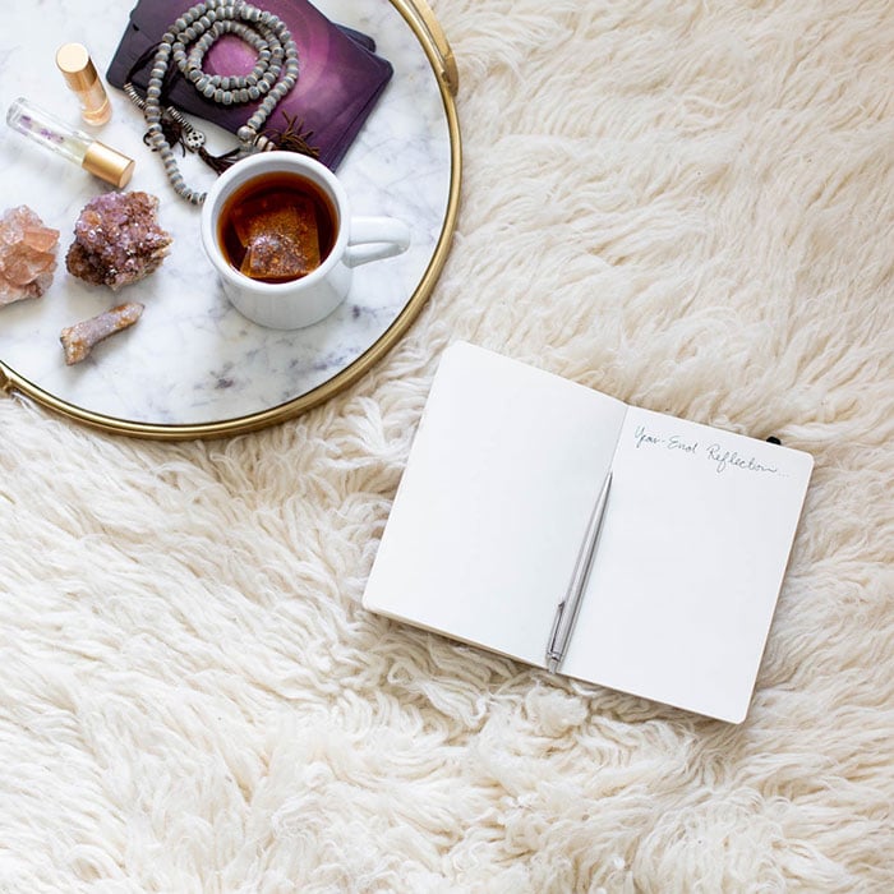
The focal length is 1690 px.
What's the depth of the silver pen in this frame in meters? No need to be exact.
1.10
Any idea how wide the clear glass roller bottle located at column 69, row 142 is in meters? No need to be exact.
0.02
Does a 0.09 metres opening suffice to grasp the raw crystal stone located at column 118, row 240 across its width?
yes
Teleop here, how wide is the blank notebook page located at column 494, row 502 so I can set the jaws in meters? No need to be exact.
0.12
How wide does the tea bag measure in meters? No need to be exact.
0.06
